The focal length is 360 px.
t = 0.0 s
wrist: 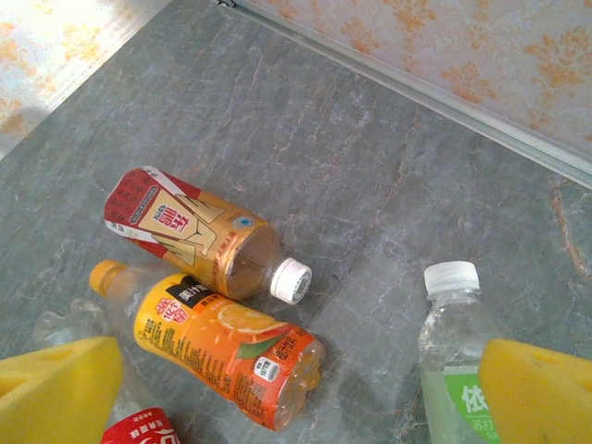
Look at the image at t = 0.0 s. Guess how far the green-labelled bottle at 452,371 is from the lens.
192 mm
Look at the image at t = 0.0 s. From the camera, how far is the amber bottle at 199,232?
263 mm
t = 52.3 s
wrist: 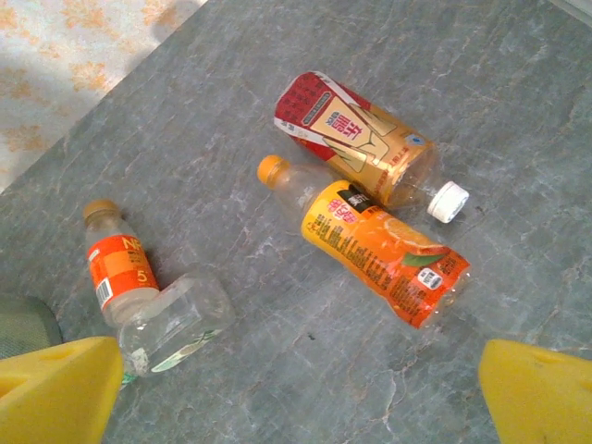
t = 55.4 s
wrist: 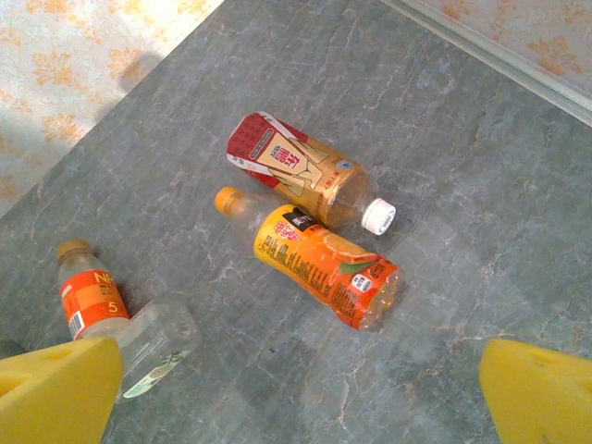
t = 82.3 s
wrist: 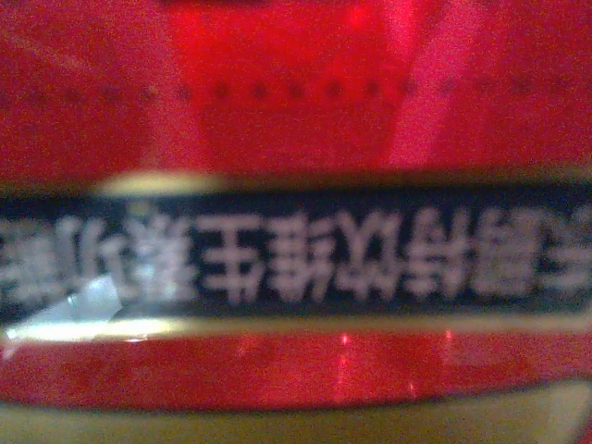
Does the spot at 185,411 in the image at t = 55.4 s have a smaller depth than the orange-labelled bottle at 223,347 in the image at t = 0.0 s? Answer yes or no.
no
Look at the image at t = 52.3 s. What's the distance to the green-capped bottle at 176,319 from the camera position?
320 mm
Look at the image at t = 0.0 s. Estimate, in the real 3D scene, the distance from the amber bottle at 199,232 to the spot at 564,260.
256 mm
